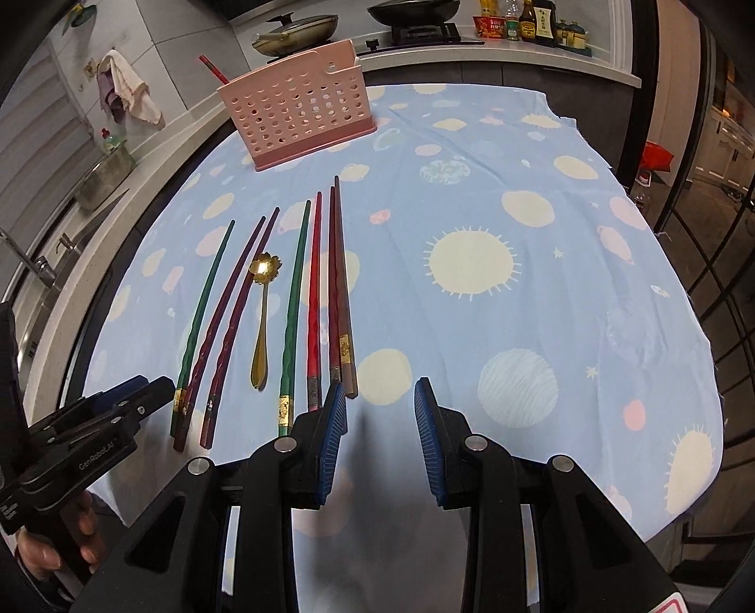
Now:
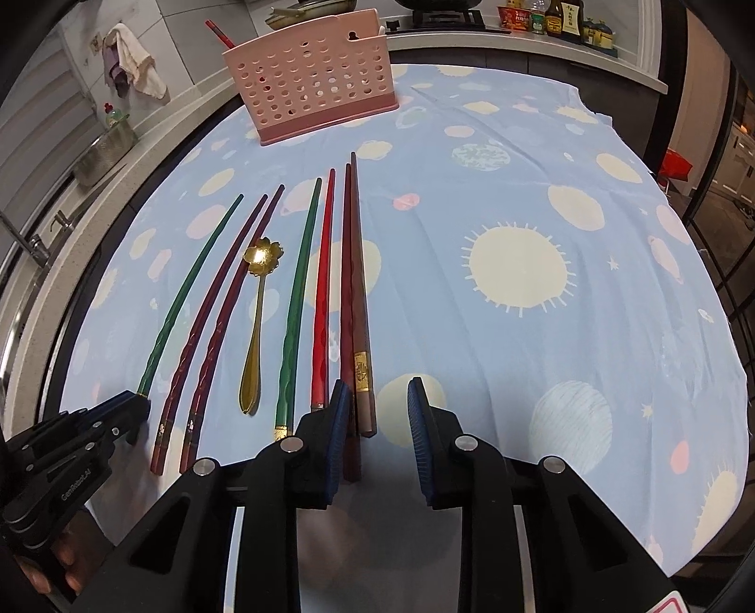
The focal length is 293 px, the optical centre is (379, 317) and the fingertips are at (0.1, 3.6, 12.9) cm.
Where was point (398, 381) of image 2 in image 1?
[374, 355]
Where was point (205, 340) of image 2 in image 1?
[220, 336]
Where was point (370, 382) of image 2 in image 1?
[351, 356]
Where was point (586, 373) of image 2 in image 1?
[529, 342]
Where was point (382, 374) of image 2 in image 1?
[361, 350]
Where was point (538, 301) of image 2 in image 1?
[485, 288]
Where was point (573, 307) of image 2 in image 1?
[517, 290]
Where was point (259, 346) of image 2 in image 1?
[265, 337]
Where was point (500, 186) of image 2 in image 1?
[459, 197]
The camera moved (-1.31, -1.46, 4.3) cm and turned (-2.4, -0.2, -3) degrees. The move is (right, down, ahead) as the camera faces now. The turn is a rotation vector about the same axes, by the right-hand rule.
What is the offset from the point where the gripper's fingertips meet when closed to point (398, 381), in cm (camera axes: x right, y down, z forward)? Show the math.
Same point in image 1: (374, 355)
Lens distortion: small
Without the rotation = (374, 355) rotated by (2.4, 0.2, 3) degrees = (373, 342)
Parallax in y = 342 - 381 = -39 px
Pixels from centre = 342 - 317 = 25 px
Depth = (focal length * move down - pixels from centre * move ahead) / parallax = (293 * (-1.46) - 25 * 4.3) / (-39) = (-427.78 - 107.5) / (-39) = -535.28 / (-39) = 13.7 cm
Right of the camera = (x - centre x) * depth / focal length = (398 - 379) * 13.7 / 293 = 0.9 cm
Down from the camera = (y - centre y) * depth / focal length = (381 - 317) * 13.7 / 293 = 3.0 cm
From the fingertips = (right, down, depth) - fingertips = (0.9, 3.0, 13.7) - (0.1, 3.6, 12.9) = (0.8, -0.6, 0.8) cm
Between the fingers? maybe
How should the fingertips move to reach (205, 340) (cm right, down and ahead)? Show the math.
Same point in image 1: (220, 336)
Lens distortion: large, but it has little effect on this depth
Without the rotation = (220, 336) rotated by (2.4, 0.2, 3) degrees = (221, 315)
Parallax in y = 315 - 340 = -25 px
Pixels from centre = 315 - 317 = -2 px
Depth = (focal length * move down - pixels from centre * move ahead) / parallax = (293 * (-1.46) - (-2) * 4.3) / (-25) = (-427.78 - (-8.6)) / (-25) = -419.18 / (-25) = 16.8 cm
Right of the camera: about -11.5 cm
Down from the camera: about 1.5 cm
From the fingertips = (right, down, depth) - fingertips = (-11.5, 1.5, 16.8) - (0.1, 3.6, 12.9) = (-11.6, -2.1, 3.9) cm
Between the fingers? no
